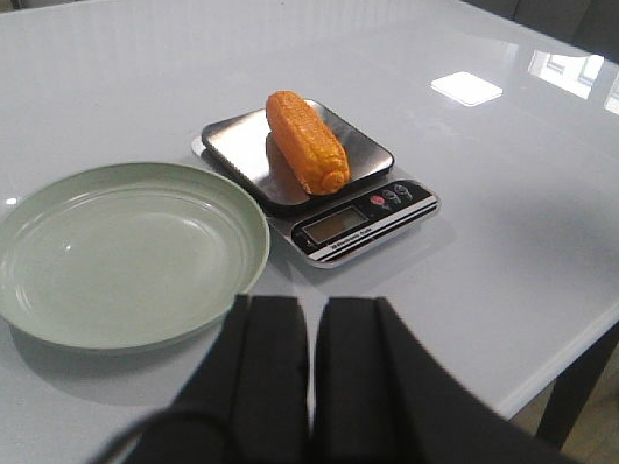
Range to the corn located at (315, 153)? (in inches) Looks like 17.5 inches.
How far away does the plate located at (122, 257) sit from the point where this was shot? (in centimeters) Roughly 43.4 centimeters from the viewpoint.
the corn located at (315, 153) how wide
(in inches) Something like 1.7 inches.
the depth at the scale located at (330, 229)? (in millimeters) The depth is 452 millimeters.
